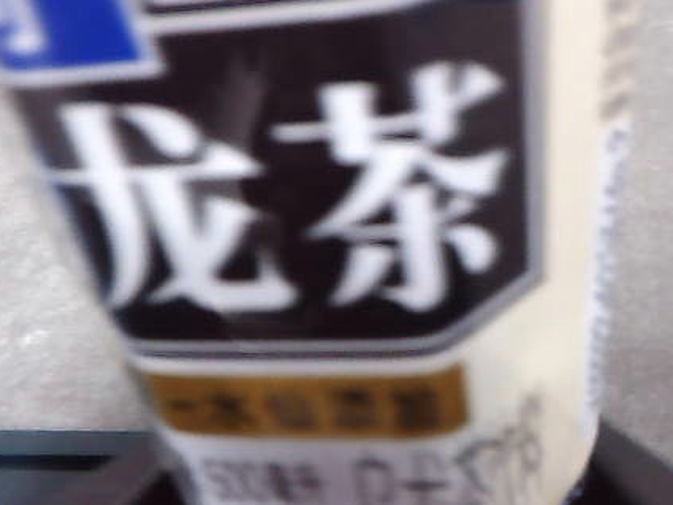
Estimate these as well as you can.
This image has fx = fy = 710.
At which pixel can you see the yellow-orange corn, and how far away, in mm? Yellow-orange corn not visible.
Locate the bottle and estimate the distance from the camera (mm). (x=338, y=231), 51 mm
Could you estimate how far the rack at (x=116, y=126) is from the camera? Not in frame.
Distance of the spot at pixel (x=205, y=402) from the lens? About 62 mm.
